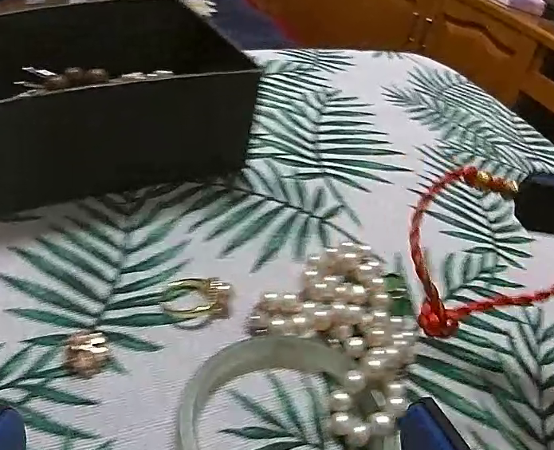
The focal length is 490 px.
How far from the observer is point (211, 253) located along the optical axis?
20.2 cm

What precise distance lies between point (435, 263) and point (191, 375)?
5.08 inches

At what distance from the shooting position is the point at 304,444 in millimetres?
146

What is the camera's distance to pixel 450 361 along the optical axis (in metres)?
0.183

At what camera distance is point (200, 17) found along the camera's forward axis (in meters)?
0.262

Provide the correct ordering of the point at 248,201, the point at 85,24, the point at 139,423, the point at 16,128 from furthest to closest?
the point at 85,24
the point at 248,201
the point at 16,128
the point at 139,423

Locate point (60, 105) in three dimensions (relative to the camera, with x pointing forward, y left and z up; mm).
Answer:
(175, 83, 48)

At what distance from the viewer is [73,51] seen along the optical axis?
0.890ft

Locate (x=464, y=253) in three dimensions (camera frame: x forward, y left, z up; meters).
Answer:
(0.237, -0.096, -0.013)

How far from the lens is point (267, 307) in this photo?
18.0 cm

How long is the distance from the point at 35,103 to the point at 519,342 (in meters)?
0.226

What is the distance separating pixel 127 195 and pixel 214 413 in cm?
11.4

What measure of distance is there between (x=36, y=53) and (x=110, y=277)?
168mm

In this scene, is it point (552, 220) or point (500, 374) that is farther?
point (500, 374)

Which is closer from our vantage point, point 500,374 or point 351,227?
point 500,374

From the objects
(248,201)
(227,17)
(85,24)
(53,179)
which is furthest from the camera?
(227,17)

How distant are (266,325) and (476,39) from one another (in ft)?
4.474

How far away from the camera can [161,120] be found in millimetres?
204

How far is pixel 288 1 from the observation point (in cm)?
190.0

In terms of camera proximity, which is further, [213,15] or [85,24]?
[213,15]

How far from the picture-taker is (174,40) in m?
0.294

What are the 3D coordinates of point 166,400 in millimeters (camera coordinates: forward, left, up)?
(148, 35, -56)

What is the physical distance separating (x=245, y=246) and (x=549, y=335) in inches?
5.95
